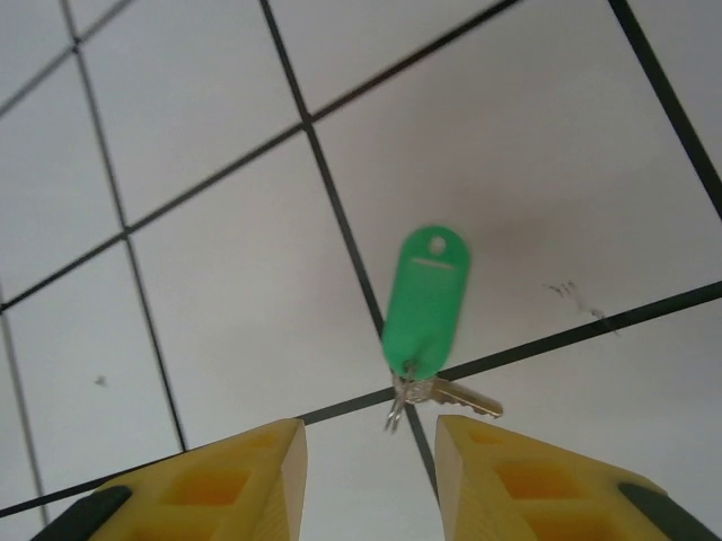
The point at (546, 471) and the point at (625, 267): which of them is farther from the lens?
The point at (625, 267).
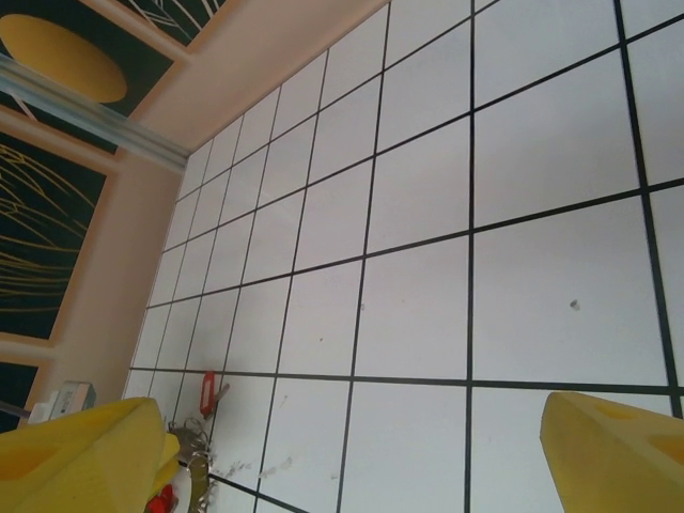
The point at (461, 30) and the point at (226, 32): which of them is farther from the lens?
The point at (226, 32).
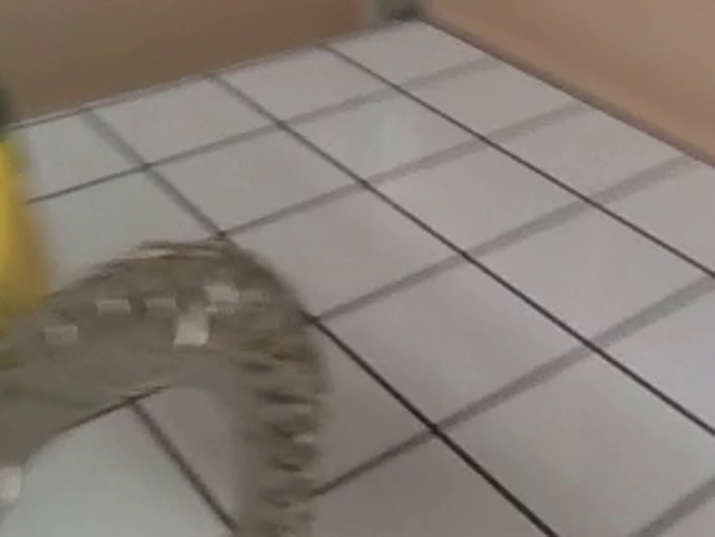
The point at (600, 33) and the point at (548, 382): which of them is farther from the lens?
The point at (600, 33).
